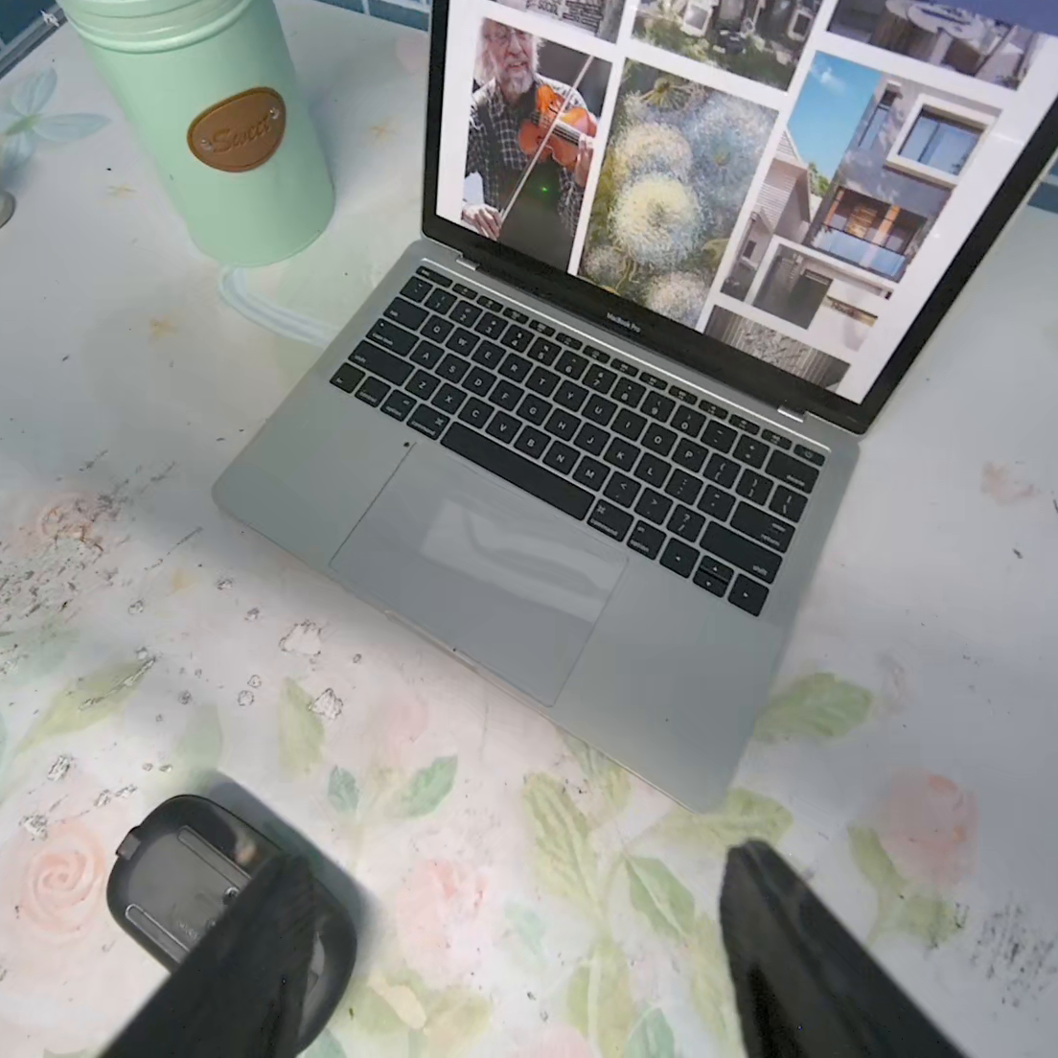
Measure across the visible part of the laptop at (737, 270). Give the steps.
Real size ≈ 30.2 cm
Endpoints: (428, 100), (908, 364)
Size in the image = √((908 − 428)² + (364 − 100)²) = 548 px
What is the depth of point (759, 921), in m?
0.081
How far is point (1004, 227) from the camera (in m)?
0.286
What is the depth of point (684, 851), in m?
0.295
